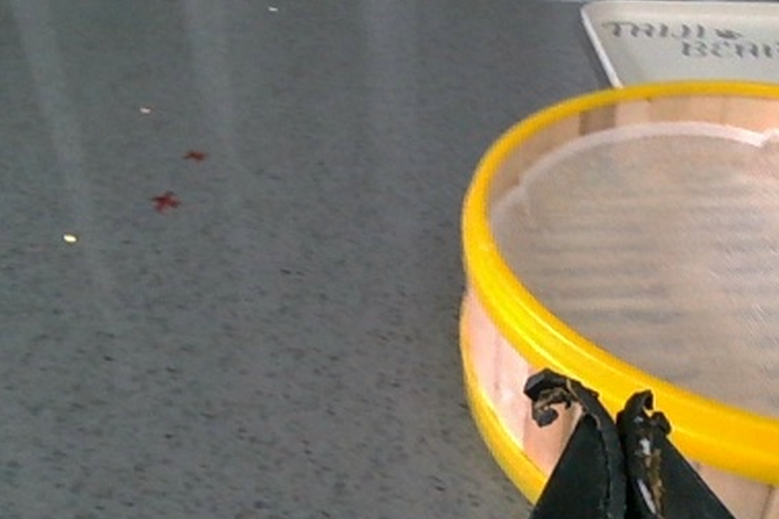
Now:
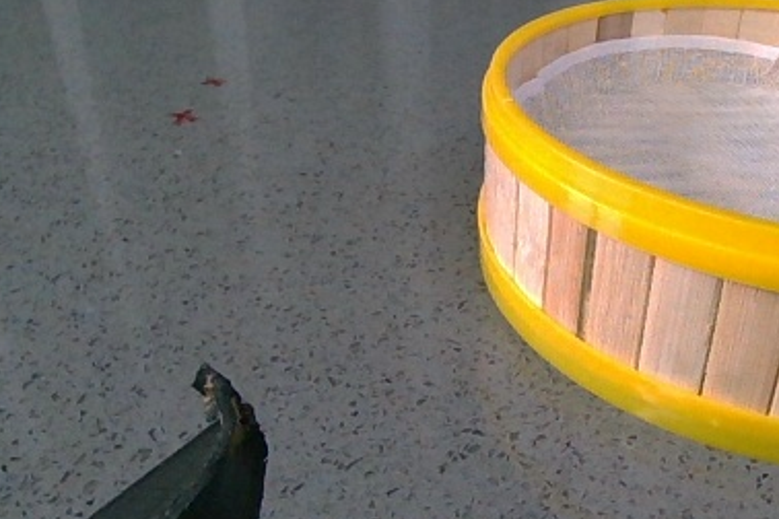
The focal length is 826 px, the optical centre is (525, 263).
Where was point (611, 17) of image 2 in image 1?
[594, 110]
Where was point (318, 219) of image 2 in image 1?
[301, 329]
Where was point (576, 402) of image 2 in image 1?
out of view
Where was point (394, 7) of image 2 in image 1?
[378, 54]
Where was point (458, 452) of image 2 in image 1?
out of view
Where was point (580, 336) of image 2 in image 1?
hidden
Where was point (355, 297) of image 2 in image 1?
[339, 427]
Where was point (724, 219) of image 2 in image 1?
[702, 407]
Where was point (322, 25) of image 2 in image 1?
[305, 80]
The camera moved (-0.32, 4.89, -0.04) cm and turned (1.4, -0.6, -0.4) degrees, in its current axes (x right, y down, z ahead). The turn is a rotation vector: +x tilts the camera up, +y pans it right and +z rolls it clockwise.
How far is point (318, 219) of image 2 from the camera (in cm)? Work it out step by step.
In image 1: (301, 329)
Lens distortion: small
Corrected for the turn = (301, 329) rotated by (-1.4, 0.6, 0.4) degrees = (309, 348)
Shift in y = 348 - 219 = 129 px
Pixels from centre = 348 - 263 = 85 px
Depth = (focal length * move down - pixels from centre * move ahead) / shift = (826 * 4.89 - 85 * (-0.04)) / 129 = (4039.14 - (-3.4)) / 129 = 4042.54 / 129 = 31.3 cm
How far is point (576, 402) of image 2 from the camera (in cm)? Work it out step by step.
In image 1: out of view, so can't triangulate
Depth ~ 23.1 cm
